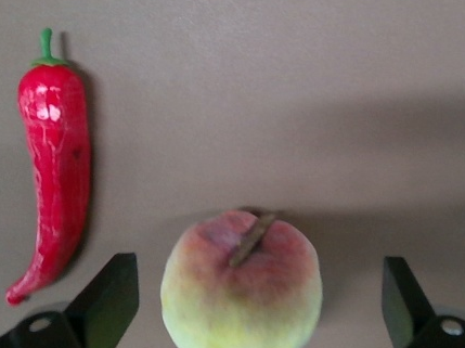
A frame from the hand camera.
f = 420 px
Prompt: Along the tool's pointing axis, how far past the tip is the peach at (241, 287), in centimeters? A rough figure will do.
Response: 2 centimeters

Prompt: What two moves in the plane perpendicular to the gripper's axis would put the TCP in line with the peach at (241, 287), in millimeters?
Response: Left by 11 millimeters, down by 20 millimeters

